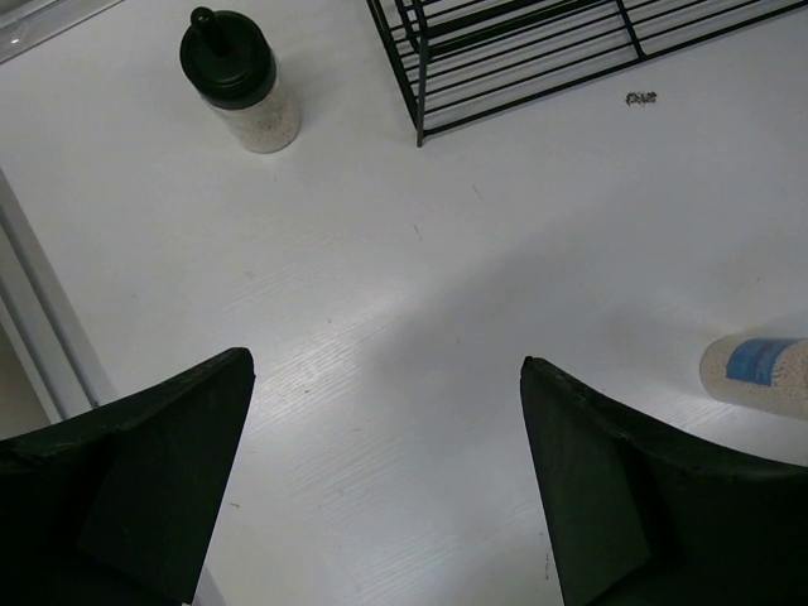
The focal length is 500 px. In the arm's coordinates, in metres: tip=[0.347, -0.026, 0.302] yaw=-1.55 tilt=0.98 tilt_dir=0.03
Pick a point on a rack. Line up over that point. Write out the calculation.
Rack: at (470, 59)
Going straight down, the gripper lands at: (400, 357)
Offset right in the image ≈ 0.061 m
Offset up in the image ≈ 0.270 m
Image right, in the arm's axes = (cos(yaw), sin(yaw)) = (cos(-1.55), sin(-1.55)) = (0.021, -1.000)
Image up, in the arm's axes = (-sin(yaw), cos(yaw)) = (1.000, 0.021)
Move = offset right * image right + offset up * image up = 0.061 * (0.021, -1.000) + 0.270 * (1.000, 0.021) = (0.271, -0.055) m
Target = tip + move = (0.347, -0.026) + (0.271, -0.055) = (0.618, -0.081) m
Distance to move = sqrt(0.271^2 + (-0.055)^2) = 0.277 m
Lined up before the move (within 0.02 m)? 0.277 >= 0.02, so no
